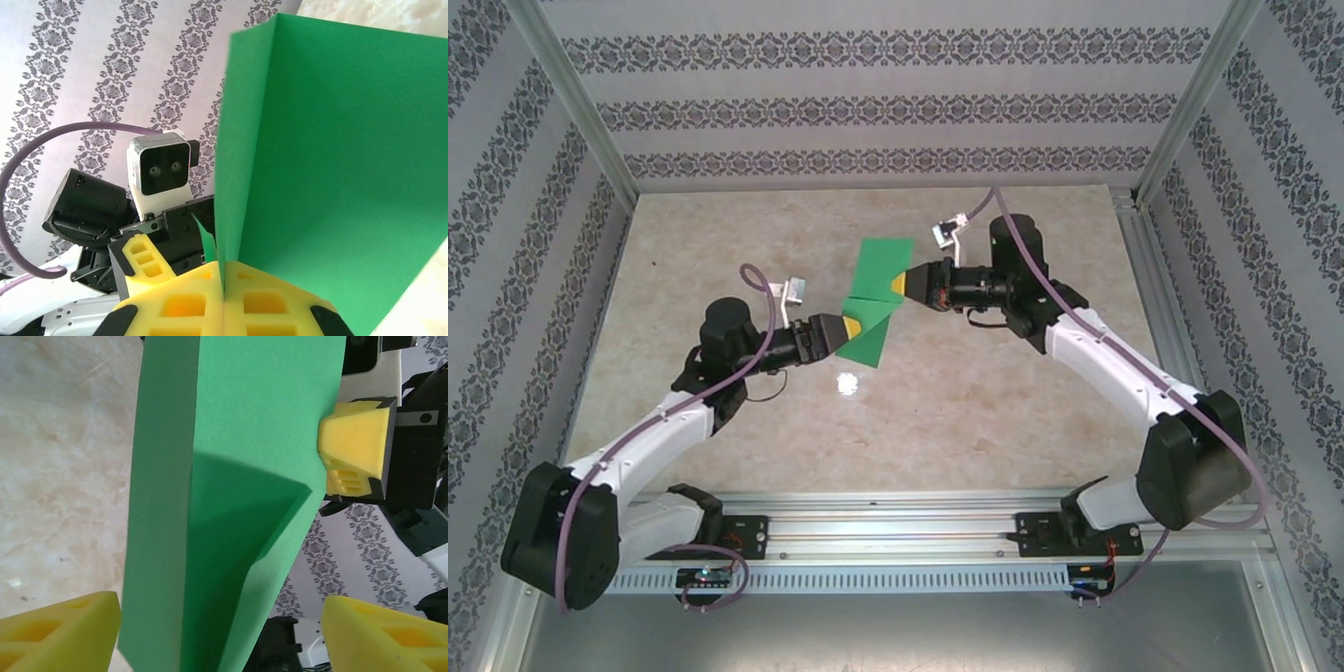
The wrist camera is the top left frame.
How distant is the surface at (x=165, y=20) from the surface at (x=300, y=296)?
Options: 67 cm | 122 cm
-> 67 cm
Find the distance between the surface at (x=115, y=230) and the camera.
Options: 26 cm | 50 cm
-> 26 cm
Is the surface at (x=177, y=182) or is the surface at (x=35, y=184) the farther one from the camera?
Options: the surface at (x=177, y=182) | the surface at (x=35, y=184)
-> the surface at (x=35, y=184)
